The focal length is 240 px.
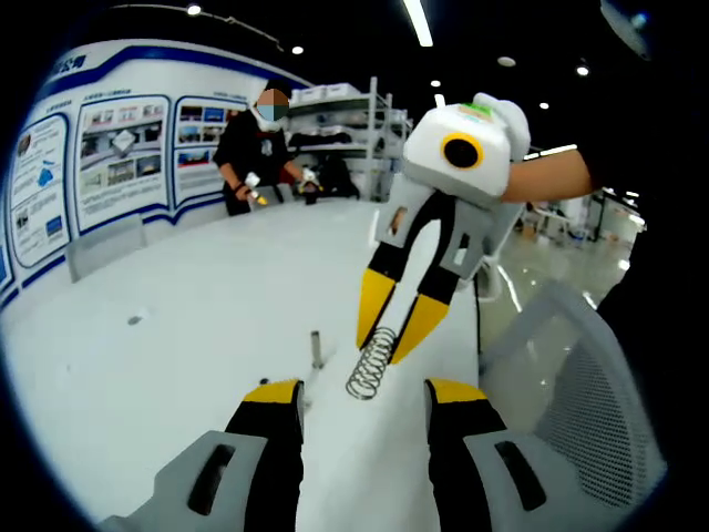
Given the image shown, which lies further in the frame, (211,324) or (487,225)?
(211,324)

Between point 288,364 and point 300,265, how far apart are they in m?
0.335

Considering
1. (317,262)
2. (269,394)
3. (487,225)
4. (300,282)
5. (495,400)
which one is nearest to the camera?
(269,394)

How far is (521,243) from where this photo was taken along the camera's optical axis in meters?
3.379

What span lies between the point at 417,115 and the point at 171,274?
519.2 centimetres

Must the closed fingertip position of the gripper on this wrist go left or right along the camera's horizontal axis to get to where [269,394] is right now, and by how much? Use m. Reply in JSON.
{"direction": "left", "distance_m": 0.042}

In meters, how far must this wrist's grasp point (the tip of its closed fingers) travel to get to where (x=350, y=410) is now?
0.154

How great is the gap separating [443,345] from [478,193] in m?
0.265

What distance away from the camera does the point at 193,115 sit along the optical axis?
143.9 centimetres

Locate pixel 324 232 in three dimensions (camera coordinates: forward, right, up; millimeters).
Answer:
(875, -137, 149)

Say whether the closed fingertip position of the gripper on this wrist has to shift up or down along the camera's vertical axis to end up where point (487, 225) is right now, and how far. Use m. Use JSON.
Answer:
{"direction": "up", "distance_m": 0.092}

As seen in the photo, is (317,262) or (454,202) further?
(317,262)

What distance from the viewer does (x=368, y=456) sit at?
0.180 meters

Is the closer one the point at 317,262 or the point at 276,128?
the point at 317,262

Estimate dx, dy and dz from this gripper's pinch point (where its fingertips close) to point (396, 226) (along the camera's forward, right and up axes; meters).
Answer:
(0.044, 0.021, 0.089)

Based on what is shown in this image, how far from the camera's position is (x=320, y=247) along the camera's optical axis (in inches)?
28.36

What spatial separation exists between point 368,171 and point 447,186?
2.161 m

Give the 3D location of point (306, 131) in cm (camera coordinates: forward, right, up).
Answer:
(236.0, -63.3, 164.5)

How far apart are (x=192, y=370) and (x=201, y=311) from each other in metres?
0.154

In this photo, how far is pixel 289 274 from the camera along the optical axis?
54.0cm

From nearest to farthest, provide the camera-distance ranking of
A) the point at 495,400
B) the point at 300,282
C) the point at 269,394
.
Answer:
the point at 269,394
the point at 495,400
the point at 300,282

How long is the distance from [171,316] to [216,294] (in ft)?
0.381

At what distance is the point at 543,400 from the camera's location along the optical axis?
0.581ft

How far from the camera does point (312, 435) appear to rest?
0.653 ft

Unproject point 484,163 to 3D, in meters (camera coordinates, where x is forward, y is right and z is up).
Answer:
(0.120, 0.077, 0.067)

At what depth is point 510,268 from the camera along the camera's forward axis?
2306 mm

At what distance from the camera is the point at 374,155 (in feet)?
8.430
